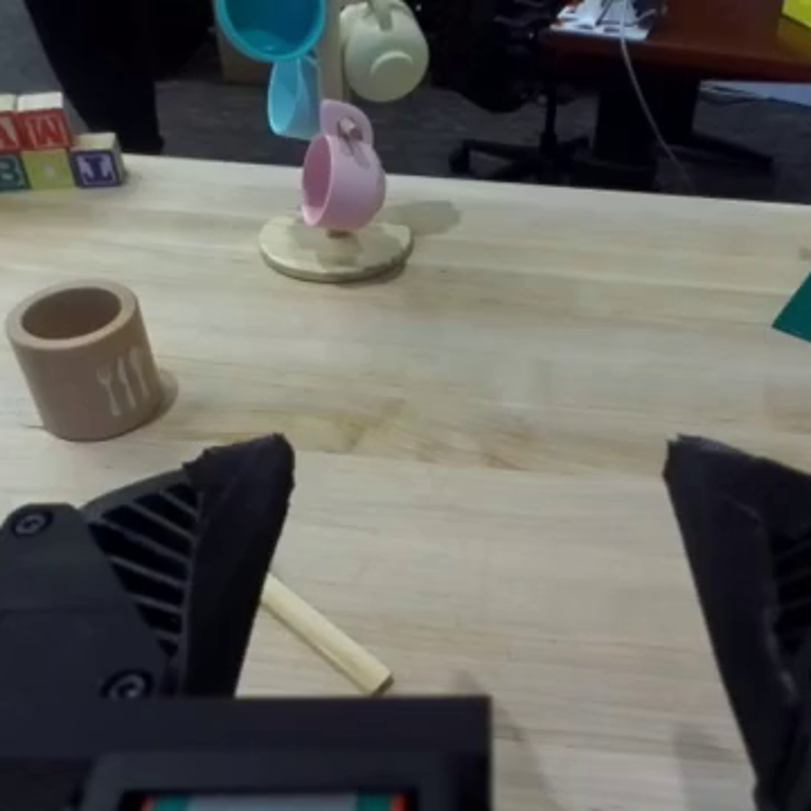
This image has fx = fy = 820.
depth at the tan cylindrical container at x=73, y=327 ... 41 centimeters
